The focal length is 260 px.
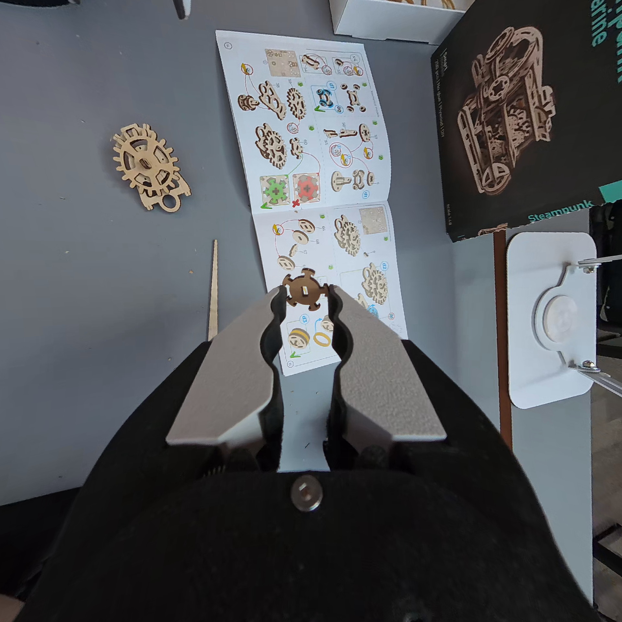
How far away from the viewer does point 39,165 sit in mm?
191

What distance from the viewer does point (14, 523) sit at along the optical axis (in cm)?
18.4

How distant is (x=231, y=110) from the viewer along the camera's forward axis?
22.1cm

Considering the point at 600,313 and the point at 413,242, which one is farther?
the point at 600,313

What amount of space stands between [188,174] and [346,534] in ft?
0.844

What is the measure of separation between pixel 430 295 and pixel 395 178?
132mm

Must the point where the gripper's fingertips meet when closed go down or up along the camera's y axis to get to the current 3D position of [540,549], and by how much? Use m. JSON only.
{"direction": "down", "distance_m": 0.055}

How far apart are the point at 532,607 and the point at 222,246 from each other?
0.797 feet

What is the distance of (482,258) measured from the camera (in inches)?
12.39

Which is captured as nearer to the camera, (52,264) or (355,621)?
(355,621)

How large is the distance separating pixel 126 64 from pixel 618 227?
1405mm

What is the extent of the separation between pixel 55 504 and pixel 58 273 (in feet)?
0.565

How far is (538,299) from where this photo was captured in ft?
1.114

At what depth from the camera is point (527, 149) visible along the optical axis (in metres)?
0.206

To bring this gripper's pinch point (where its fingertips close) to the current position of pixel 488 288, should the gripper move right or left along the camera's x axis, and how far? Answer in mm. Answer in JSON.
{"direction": "right", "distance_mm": 218}

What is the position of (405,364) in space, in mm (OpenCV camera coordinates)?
(31, 17, 84)

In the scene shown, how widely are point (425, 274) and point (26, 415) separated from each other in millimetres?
375

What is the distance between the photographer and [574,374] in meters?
0.365

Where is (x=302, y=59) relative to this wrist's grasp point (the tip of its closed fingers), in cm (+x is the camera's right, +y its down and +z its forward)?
(-0.7, -21.7, 8.6)

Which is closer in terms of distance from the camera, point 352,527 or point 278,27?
point 352,527

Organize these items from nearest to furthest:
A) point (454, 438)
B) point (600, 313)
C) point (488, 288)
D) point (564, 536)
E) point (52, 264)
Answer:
1. point (454, 438)
2. point (52, 264)
3. point (488, 288)
4. point (564, 536)
5. point (600, 313)

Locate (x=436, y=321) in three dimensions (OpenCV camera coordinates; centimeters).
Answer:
(14.4, 1.2, 29.9)

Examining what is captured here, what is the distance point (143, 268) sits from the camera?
21.3cm

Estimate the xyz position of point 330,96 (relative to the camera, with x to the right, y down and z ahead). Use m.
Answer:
(0.018, -0.199, 0.242)

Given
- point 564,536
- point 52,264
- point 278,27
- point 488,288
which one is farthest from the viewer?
point 564,536

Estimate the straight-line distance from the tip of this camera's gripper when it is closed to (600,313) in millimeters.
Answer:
1358

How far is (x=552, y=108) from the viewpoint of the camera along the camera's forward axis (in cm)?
18.7
